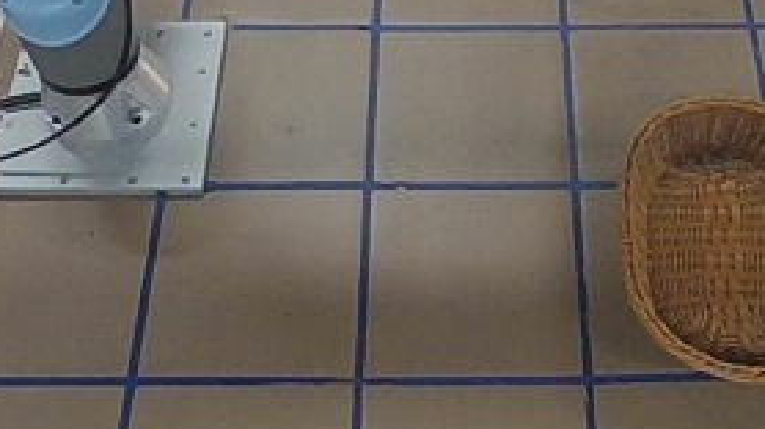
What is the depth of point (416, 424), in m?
1.040
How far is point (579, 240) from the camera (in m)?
1.146
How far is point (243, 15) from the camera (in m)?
1.309
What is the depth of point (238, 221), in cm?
116.0
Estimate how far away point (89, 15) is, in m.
1.035
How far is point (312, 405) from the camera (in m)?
1.053
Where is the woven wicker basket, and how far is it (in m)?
(738, 213), 1.141 m
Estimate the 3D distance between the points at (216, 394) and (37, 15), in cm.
42.7
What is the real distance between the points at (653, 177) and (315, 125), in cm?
40.9
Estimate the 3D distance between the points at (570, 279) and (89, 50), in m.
0.572
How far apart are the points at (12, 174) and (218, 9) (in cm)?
33.3
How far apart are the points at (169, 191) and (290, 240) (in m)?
0.159
